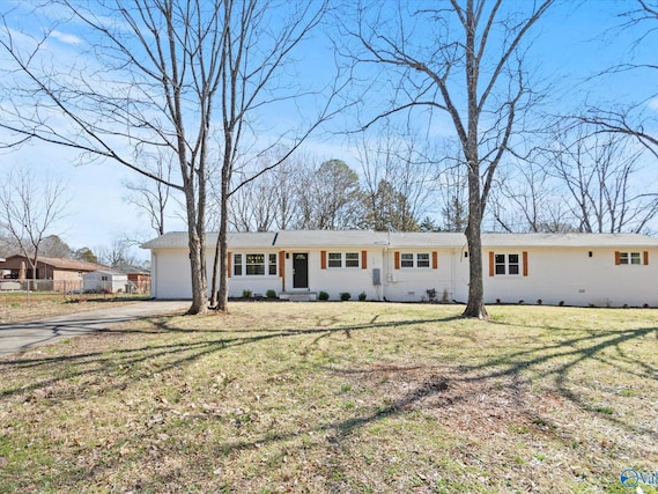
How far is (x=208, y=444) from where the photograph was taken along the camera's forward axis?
12.1 feet

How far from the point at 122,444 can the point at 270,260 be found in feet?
50.0

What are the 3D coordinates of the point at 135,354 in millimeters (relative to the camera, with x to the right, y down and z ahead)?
(-3297, 1838, 6650)

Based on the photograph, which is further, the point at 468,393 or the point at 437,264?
the point at 437,264

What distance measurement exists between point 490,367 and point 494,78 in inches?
352

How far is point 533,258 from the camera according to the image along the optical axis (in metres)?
18.7

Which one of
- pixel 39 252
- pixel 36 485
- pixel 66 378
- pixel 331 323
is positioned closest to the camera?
pixel 36 485

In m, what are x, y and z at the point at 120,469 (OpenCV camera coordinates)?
(-1.74, 1.86, 3.26)

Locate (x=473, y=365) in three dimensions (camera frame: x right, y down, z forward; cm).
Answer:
(230, 188, 632)

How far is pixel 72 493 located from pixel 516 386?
199 inches

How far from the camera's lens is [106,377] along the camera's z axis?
547 centimetres

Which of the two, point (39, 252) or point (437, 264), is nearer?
point (437, 264)

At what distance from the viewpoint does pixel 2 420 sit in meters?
4.18

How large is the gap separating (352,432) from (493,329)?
664 centimetres

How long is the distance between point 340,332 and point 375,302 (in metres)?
8.50

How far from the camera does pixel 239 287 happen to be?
18519 millimetres

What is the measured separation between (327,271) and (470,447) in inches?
587

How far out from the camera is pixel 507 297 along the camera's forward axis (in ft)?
60.7

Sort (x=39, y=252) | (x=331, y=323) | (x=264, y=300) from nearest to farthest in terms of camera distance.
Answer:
(x=331, y=323) < (x=264, y=300) < (x=39, y=252)

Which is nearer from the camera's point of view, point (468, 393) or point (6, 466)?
point (6, 466)

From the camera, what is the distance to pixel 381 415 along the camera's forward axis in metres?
4.29

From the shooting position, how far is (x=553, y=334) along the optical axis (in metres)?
8.79

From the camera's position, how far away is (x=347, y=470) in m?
3.22
